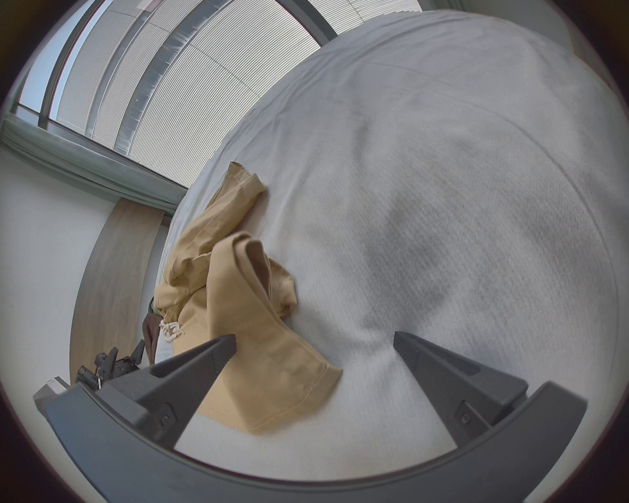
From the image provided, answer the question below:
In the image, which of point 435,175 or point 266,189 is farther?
point 266,189

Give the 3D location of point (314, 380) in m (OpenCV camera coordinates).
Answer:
(0.000, 0.079, 0.089)

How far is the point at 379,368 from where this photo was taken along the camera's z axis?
0.261ft

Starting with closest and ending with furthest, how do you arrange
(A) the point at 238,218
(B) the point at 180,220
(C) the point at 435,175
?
1. (C) the point at 435,175
2. (A) the point at 238,218
3. (B) the point at 180,220

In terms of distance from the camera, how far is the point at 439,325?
68 mm

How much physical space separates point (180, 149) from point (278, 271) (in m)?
1.312

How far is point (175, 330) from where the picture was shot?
288mm

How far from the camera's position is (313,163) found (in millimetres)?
164

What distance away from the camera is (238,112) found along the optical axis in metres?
0.810

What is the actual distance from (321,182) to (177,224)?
974mm

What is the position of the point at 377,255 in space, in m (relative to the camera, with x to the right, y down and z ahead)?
(0.039, 0.002, 0.098)

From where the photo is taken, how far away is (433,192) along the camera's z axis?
8.4 cm

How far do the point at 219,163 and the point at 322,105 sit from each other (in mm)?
468

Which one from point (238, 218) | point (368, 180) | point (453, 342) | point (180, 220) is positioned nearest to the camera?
point (453, 342)

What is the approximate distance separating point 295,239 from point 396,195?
0.088 m

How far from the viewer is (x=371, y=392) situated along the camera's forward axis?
3.04 inches

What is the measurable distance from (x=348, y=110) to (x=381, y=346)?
23.5 cm

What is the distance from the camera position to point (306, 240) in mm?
139

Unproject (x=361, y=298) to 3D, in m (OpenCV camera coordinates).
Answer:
(0.029, 0.028, 0.099)

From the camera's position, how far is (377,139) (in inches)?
4.78

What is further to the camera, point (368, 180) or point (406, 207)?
point (368, 180)

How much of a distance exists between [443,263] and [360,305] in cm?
5.3

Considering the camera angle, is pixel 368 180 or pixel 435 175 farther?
pixel 368 180
